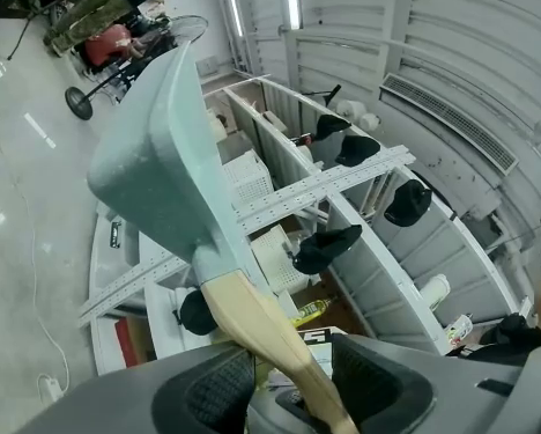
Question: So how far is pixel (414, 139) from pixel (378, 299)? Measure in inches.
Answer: Roughly 55.6 in

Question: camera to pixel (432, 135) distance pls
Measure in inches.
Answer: Roughly 39.8 in

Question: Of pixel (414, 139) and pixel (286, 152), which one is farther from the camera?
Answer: Pixel (414, 139)

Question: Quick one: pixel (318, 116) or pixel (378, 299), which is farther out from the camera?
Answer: Pixel (318, 116)

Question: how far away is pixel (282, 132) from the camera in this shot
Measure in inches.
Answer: Roughly 47.9 in

